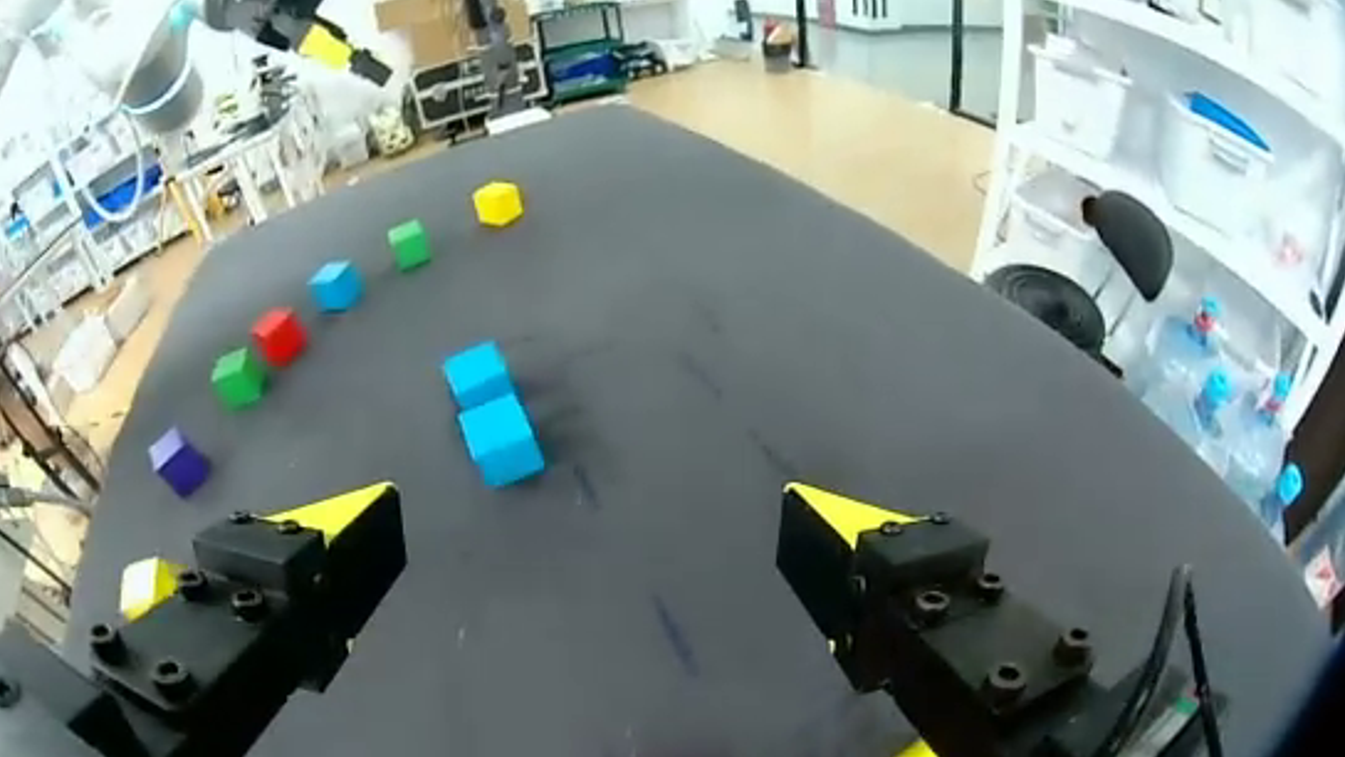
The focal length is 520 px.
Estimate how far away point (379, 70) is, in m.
0.43
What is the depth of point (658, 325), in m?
0.33
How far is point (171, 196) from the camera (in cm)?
305.5
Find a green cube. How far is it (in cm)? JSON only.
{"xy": [238, 377], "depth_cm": 30.5}
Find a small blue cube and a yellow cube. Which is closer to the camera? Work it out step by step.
Small blue cube: pixel (498, 431), depth: about 23.4 cm
Yellow cube: pixel (498, 201), depth: about 46.6 cm
Compare the depths: 23.4 < 46.6
Answer: small blue cube
